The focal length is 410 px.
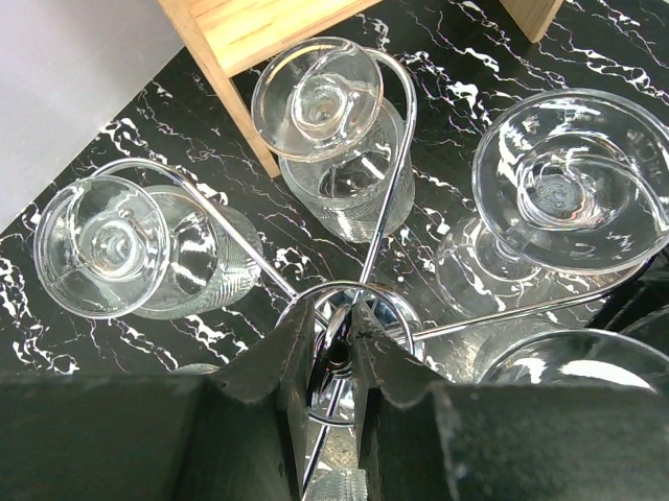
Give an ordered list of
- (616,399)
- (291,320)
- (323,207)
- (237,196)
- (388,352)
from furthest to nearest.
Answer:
(237,196), (323,207), (291,320), (388,352), (616,399)

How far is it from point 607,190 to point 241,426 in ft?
0.503

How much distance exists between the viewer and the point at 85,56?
1.566ft

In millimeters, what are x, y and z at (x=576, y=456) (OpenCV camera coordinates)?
(18, 15, 30)

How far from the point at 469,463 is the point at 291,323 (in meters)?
0.080

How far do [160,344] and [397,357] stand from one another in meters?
0.475

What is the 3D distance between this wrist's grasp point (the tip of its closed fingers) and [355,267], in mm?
345

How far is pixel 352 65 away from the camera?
16.9cm

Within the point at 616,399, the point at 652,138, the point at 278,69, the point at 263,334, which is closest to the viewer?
the point at 616,399

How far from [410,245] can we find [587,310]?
20.1 cm

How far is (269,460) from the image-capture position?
61 millimetres

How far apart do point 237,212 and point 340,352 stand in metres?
0.415

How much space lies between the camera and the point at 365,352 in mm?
96

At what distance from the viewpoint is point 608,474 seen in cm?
3.0

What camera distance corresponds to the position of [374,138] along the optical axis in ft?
0.591

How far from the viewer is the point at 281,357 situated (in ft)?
0.288

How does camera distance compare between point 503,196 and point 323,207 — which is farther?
point 323,207

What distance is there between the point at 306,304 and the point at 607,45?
603 mm

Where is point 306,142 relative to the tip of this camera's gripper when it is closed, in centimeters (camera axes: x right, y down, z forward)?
(-1.0, -6.6, 2.3)

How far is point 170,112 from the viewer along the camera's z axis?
559 millimetres

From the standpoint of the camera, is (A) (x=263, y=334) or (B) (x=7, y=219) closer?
(A) (x=263, y=334)

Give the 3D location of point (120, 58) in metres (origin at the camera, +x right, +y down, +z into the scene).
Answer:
(-0.275, -0.250, 0.514)

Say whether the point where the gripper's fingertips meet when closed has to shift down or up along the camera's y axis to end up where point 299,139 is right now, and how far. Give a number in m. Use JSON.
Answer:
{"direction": "up", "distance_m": 0.068}

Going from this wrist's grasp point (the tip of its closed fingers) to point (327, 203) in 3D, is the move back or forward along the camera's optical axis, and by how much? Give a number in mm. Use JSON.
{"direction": "forward", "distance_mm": 50}

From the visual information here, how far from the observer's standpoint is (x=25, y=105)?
463 mm

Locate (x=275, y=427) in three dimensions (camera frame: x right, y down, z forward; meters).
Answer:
(-0.009, 0.026, 0.061)

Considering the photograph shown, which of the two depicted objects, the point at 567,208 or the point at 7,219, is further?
the point at 7,219
